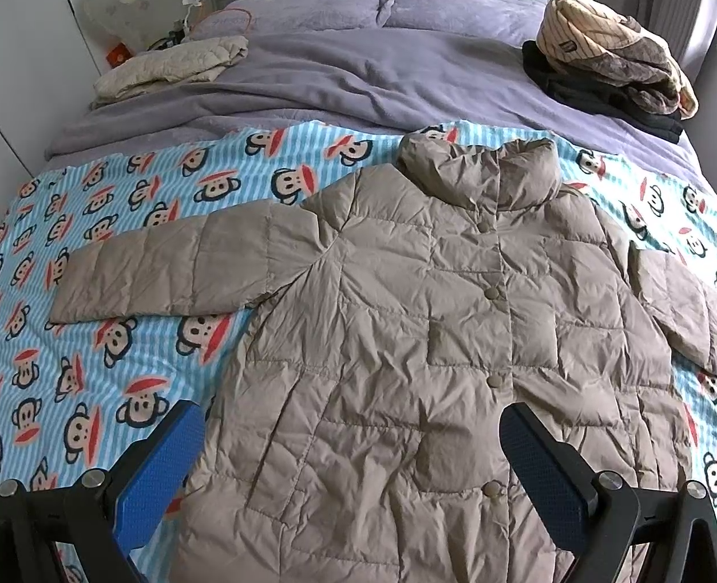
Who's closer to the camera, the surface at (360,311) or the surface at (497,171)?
The surface at (360,311)
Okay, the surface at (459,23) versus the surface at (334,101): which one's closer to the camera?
The surface at (334,101)
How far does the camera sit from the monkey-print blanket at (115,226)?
Approximately 49.8 centimetres
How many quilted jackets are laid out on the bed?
One jacket
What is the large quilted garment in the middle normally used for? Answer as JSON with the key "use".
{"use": "wearing to keep warm"}
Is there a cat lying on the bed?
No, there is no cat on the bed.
